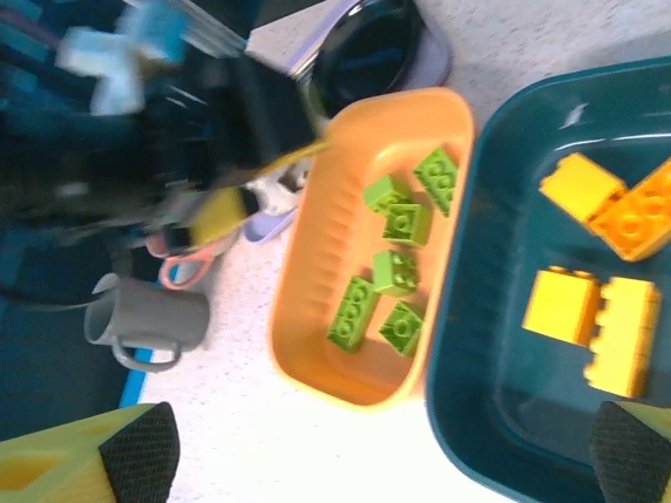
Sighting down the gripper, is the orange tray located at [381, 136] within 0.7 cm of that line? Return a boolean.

False

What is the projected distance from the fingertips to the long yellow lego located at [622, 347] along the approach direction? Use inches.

Approximately 5.3 in.

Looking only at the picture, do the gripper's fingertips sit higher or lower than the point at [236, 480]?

The gripper's fingertips are higher in the picture.

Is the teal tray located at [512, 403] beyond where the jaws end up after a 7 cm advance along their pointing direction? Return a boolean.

True

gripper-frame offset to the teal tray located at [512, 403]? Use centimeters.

Go 8.9 cm right, 15.4 cm down and 16.5 cm forward.

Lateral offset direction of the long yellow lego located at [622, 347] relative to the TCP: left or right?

Going by the photo, right.

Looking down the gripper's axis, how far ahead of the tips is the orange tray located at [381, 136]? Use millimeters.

Around 363 mm to go.

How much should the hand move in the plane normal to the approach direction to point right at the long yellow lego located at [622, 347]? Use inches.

Go 5.2 in right and 3.3 in down.

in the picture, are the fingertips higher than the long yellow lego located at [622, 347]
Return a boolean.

False.

